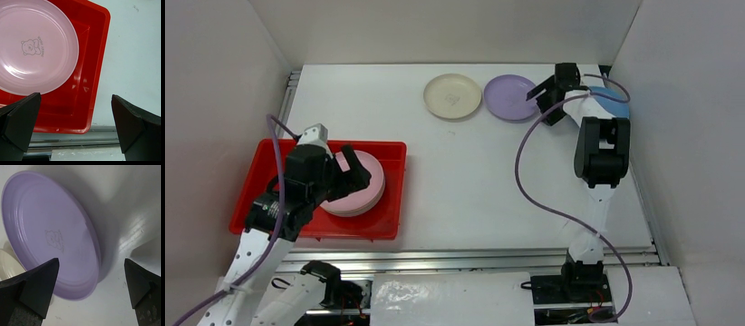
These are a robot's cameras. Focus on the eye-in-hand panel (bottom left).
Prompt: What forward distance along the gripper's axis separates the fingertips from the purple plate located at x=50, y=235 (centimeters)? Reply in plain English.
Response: Counting only the direction the gripper points, the purple plate located at x=50, y=235 is ahead of the jaw tips by 7.3 centimeters.

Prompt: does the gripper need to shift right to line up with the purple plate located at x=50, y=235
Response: no

